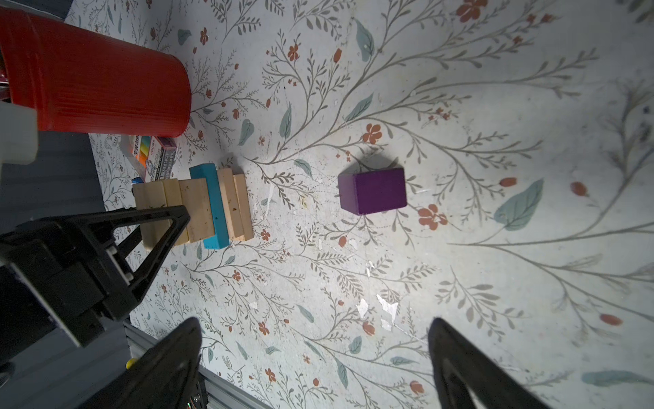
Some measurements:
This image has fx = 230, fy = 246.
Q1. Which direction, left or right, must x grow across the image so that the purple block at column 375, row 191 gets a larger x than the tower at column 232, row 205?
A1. right

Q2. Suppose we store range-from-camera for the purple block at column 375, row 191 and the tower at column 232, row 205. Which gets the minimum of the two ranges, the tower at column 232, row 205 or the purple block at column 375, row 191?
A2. the purple block

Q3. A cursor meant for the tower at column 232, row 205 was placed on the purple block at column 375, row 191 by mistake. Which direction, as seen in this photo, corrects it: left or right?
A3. left

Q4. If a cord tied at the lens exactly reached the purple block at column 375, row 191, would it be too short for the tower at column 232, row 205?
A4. yes

